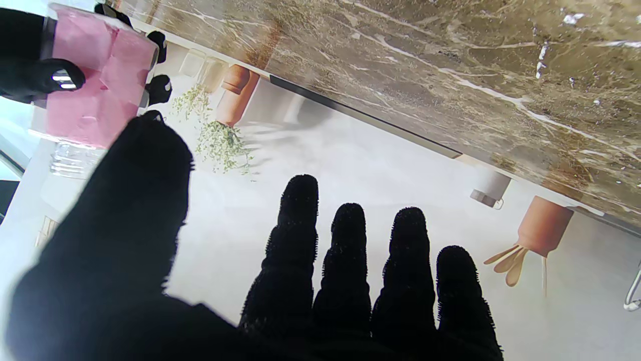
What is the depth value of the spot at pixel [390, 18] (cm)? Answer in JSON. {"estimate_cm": 21.8}
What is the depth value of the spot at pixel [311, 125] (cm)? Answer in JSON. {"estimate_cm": 67.6}
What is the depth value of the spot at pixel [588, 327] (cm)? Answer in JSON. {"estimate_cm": 47.6}
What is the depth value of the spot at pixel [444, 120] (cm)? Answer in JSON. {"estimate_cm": 36.2}
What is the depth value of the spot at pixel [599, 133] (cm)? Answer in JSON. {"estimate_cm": 22.4}
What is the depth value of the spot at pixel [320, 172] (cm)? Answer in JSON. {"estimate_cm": 66.4}
